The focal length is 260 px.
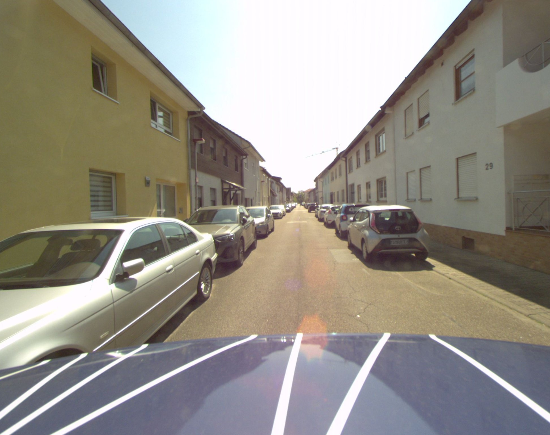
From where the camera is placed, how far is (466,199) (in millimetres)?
7011

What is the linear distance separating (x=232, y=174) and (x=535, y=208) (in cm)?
1621

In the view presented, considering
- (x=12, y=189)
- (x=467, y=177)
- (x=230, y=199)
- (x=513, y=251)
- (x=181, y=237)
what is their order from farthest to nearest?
(x=230, y=199) > (x=467, y=177) > (x=513, y=251) > (x=12, y=189) > (x=181, y=237)

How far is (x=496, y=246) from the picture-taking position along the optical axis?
19.3 ft

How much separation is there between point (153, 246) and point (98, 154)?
4424 mm

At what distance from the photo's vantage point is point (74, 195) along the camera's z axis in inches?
230

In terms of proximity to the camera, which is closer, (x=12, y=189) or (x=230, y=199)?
(x=12, y=189)

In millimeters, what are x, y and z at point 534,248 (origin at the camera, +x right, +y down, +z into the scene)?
(5342, 647, 4810)

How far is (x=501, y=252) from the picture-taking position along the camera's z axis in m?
5.78

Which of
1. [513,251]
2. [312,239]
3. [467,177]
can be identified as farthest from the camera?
[312,239]

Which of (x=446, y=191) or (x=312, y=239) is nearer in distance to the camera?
(x=446, y=191)

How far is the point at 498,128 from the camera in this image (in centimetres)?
529

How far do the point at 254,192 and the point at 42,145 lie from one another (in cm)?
2234

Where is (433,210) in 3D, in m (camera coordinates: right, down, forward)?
(5.80, -0.25, 8.86)

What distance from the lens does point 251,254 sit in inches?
358

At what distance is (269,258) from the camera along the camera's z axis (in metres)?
8.22

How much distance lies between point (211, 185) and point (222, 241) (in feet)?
29.4

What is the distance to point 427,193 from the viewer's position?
9.30m

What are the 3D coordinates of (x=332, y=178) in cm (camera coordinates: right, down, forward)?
(855, -573, 3671)

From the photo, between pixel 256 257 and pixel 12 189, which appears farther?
pixel 256 257

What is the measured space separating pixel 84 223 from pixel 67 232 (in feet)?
1.32

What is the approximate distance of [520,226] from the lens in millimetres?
5475

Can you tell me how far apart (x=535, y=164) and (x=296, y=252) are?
22.2 feet
